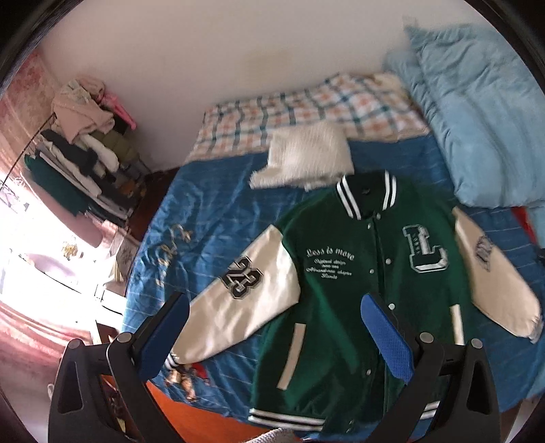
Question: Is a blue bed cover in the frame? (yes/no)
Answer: Yes

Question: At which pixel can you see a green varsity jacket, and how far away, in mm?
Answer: x=341, y=307, 407 millimetres

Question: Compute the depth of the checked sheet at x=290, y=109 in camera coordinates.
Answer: 862 millimetres

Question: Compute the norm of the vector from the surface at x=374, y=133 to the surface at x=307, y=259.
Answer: 540 millimetres

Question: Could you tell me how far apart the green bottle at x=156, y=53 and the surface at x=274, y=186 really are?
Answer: No green bottle in view

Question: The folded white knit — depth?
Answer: 594 millimetres

